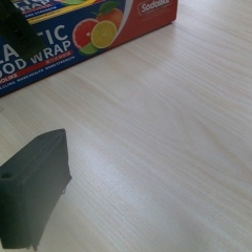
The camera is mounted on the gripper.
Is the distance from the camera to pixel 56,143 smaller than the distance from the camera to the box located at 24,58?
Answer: yes
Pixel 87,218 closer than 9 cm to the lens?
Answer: no
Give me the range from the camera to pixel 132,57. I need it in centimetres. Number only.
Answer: 25.1
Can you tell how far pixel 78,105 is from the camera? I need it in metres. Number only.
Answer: 0.213
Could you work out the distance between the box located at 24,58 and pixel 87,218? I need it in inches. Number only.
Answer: 5.6
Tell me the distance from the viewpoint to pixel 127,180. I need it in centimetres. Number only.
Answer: 16.9
